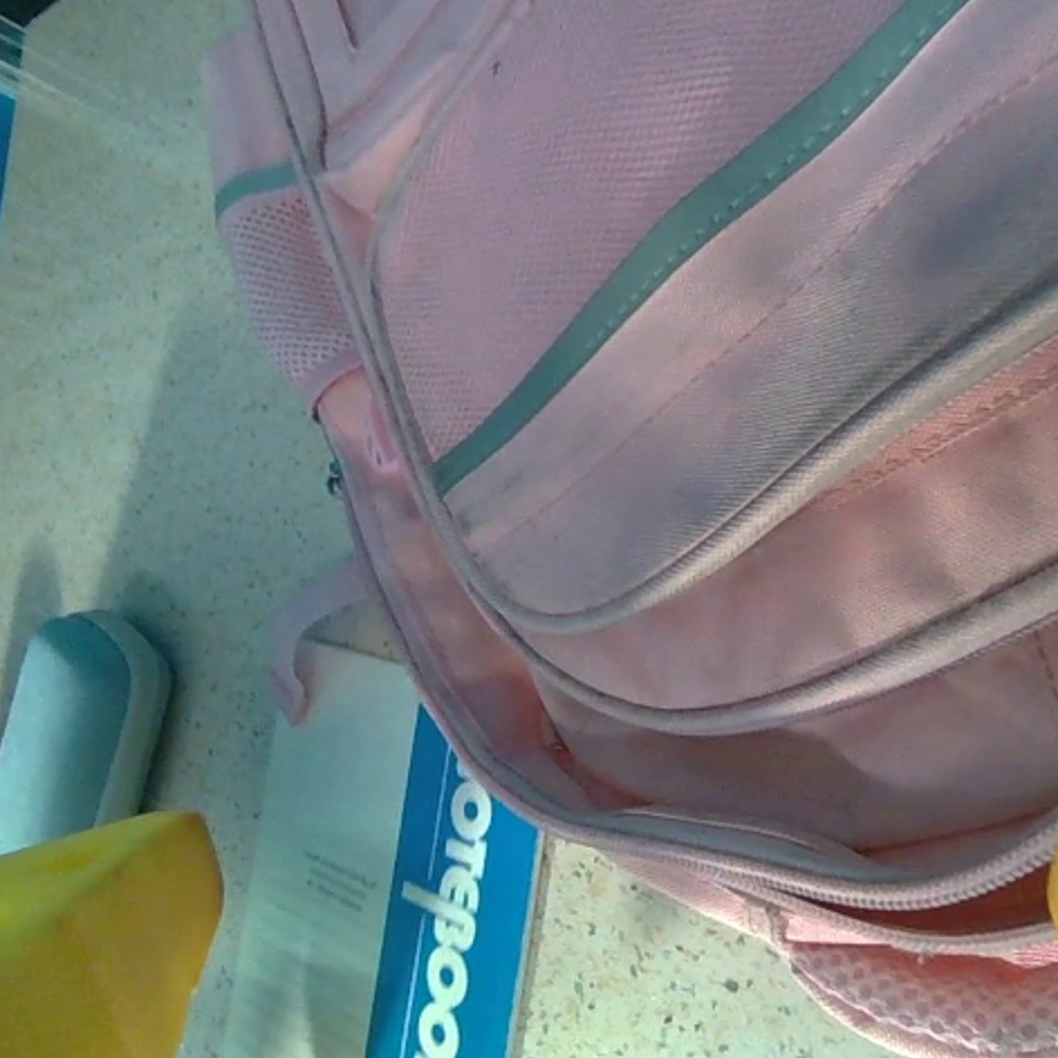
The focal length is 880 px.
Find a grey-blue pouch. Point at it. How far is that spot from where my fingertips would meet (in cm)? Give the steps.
Where the fingertips would meet: pixel (632, 857), depth ≈ 9.3 cm
Grey-blue pouch: pixel (70, 727), depth ≈ 36.8 cm
Ahead = object depth − fingertip depth = 36.8 − 9.3 = 27.5 cm
Right of the fingertips ≈ -23.4 cm
Down from the fingertips ≈ 4.8 cm
Distance = √(ahead² + right² + down²) = √(27.5² + (-23.4)² + 4.8²) = 36.4 cm
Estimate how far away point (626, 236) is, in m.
0.180
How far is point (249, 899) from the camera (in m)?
0.346
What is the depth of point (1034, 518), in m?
0.136
